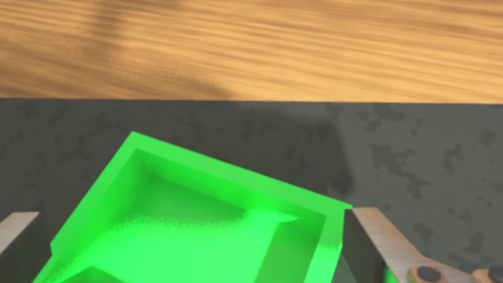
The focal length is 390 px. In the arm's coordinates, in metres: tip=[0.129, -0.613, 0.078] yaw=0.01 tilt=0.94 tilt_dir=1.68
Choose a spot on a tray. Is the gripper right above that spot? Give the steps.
Tray: pixel (186, 250)
Spot straight below the gripper: (218, 274)
Error right in the image ≈ -0.013 m
Error up in the image ≈ 0.010 m
Image right, in the arm's axes = (cos(yaw), sin(yaw)) = (cos(0.01), sin(0.01)) = (1.000, 0.010)
Image up, in the arm's axes = (-sin(yaw), cos(yaw)) = (-0.010, 1.000)
Move = error right × image right + error up × image up = -0.013 × (1.000, 0.010) + 0.010 × (-0.010, 1.000) = (-0.013, 0.010) m
Target = tip + move = (0.129, -0.613) + (-0.013, 0.010) = (0.116, -0.603) m
Distance to move = √((-0.013)² + 0.010²) = 0.016 m
Lined up (within 0.02 m)? 0.016 < 0.02, so yes
